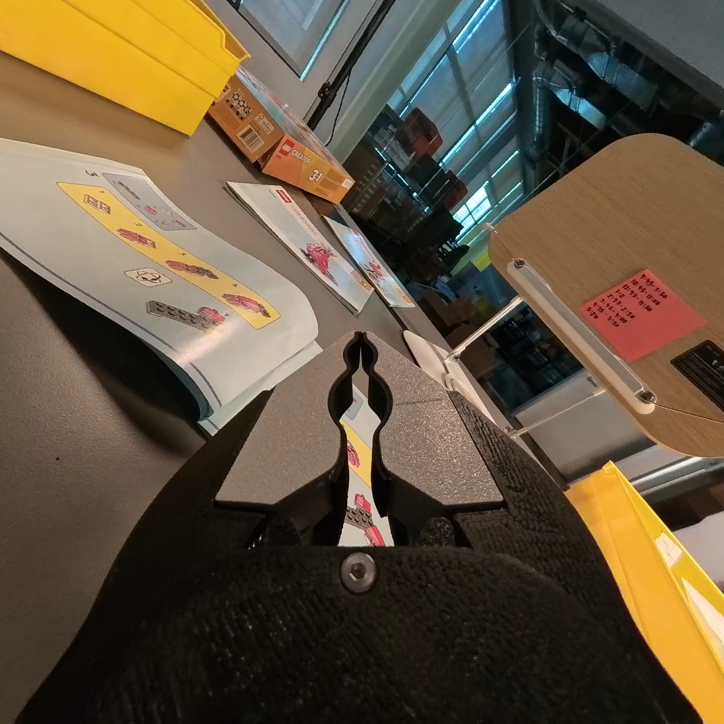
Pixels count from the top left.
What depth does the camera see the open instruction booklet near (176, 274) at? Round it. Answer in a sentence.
The range from the camera to the open instruction booklet near (176, 274) is 0.17 m.

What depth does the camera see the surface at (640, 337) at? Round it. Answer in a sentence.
The range from the camera to the surface at (640, 337) is 0.32 m.

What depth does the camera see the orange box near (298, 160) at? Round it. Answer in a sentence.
The range from the camera to the orange box near (298, 160) is 0.46 m.

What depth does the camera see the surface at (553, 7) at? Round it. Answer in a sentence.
The range from the camera to the surface at (553, 7) is 2.74 m.

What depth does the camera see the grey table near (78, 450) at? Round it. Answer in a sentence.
The range from the camera to the grey table near (78, 450) is 0.11 m.

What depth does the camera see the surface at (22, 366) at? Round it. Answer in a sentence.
The range from the camera to the surface at (22, 366) is 0.11 m.

